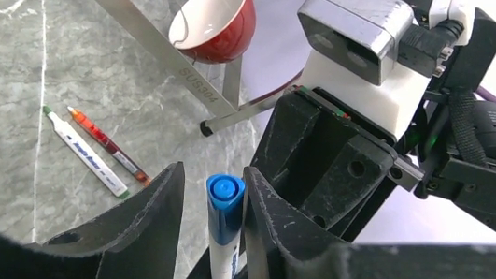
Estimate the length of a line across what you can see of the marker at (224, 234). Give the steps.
True span ≈ 1.1 cm
Edges: (209, 234), (239, 234)
Span in the image = 239 - 209 = 30 px
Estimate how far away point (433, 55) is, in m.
0.139
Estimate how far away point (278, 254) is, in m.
0.067
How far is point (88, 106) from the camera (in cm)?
36.2
